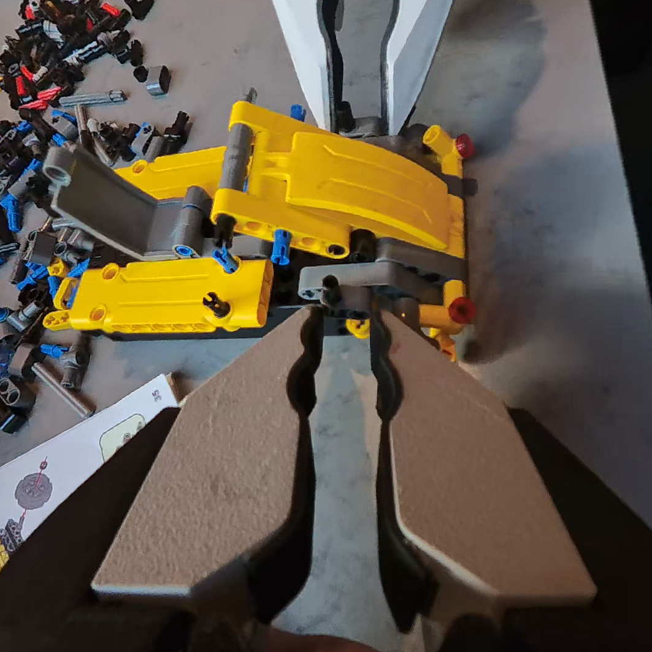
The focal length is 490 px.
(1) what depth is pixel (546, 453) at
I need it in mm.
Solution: About 82 mm from the camera.
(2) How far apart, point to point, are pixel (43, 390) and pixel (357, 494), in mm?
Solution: Roughly 144 mm in a straight line.
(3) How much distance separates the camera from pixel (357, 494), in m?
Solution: It's about 0.154 m away.
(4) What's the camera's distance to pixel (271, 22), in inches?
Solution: I'd say 10.6 in.
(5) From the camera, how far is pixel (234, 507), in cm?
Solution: It's about 7.4 cm away.
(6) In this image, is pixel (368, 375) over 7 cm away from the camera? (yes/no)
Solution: yes
